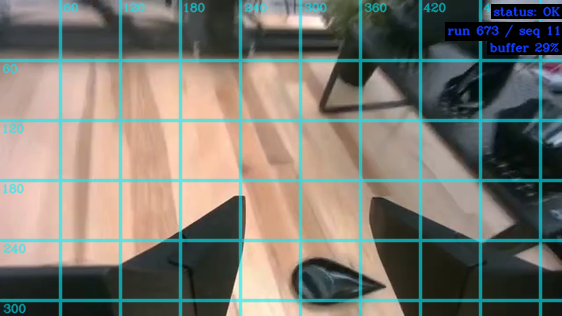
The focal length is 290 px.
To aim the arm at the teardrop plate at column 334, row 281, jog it 1.8 inches to the right and 6.7 inches down.
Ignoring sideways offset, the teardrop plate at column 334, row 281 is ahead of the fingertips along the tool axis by 5.5 inches.
